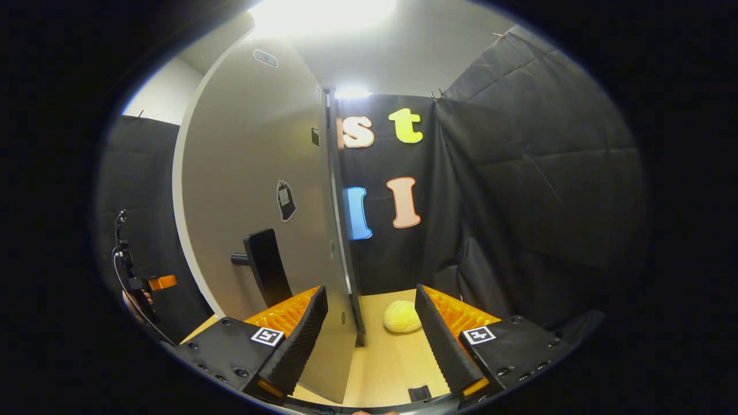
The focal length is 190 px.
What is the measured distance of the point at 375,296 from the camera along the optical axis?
3.093 feet

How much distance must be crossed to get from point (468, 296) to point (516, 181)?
2.701 feet

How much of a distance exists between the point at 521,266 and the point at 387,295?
28.45 inches

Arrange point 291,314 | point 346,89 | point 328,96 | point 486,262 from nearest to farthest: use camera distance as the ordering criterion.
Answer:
point 291,314 < point 328,96 < point 486,262 < point 346,89

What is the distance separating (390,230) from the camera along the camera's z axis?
1.032 m

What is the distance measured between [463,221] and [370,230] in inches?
22.74

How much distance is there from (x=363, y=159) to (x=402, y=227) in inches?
19.42

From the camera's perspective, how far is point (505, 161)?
22.35 inches

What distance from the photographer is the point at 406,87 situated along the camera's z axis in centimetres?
103.6

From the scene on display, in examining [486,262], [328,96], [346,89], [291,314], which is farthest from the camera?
[346,89]

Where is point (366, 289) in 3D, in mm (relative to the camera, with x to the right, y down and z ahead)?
(-19, 528, 1017)

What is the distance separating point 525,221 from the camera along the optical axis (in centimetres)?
52.2

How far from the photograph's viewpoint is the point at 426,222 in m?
1.088

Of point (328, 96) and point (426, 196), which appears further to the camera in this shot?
point (426, 196)

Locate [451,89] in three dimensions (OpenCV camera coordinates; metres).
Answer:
(0.483, -0.827, 0.790)

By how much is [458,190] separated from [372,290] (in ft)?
2.828

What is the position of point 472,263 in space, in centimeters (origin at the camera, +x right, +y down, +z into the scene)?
(61.8, 35.3, 95.1)

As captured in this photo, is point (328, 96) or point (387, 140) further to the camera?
point (387, 140)

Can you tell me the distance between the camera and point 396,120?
1011 millimetres

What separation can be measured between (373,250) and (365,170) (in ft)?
1.650

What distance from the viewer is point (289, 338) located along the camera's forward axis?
0.067 meters

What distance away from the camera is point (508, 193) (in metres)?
0.597
